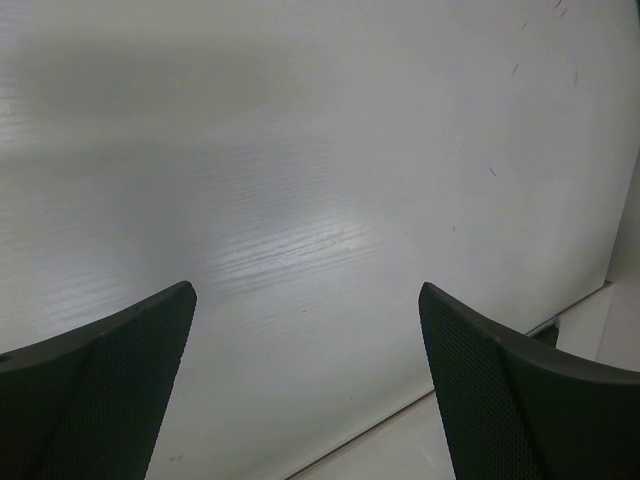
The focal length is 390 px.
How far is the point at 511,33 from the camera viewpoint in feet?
1.14

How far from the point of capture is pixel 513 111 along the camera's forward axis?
38.1cm

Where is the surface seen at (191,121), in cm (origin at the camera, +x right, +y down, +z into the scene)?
(-7.2, -6.8, 21.8)

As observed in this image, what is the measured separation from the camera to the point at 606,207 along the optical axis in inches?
22.69

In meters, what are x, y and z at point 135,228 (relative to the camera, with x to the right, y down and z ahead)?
(-0.103, -0.008, 0.218)

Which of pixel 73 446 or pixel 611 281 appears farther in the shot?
pixel 611 281

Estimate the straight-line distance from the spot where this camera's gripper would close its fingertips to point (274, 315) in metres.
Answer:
0.15

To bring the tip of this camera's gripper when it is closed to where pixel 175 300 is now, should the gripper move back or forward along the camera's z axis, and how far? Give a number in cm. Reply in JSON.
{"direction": "back", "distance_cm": 2.2}

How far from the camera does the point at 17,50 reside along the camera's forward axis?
0.556 feet

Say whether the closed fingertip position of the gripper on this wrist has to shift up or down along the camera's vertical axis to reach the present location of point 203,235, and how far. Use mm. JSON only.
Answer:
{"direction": "up", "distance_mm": 22}

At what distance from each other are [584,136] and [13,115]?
21.96 inches

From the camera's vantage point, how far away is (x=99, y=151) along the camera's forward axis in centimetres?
19.7

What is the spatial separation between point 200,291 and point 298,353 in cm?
10.4

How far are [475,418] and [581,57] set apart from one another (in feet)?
1.57

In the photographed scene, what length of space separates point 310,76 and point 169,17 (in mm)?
88

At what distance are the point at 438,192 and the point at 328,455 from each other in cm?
26.9

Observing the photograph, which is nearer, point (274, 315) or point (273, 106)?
point (273, 106)

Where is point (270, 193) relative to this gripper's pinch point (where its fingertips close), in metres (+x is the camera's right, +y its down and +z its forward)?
(-0.026, -0.050, 0.109)

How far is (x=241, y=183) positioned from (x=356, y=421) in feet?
0.88

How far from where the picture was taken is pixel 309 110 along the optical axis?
0.841ft

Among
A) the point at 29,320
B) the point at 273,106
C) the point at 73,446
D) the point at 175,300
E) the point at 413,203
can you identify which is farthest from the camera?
the point at 413,203

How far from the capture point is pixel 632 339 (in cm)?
67.8

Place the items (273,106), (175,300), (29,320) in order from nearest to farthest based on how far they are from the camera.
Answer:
(175,300)
(29,320)
(273,106)

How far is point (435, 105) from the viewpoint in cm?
31.9

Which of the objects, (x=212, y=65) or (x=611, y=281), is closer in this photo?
(x=212, y=65)

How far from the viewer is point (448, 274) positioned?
0.40 meters

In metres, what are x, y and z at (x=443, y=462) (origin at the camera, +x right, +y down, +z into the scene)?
(0.161, 0.285, 0.507)
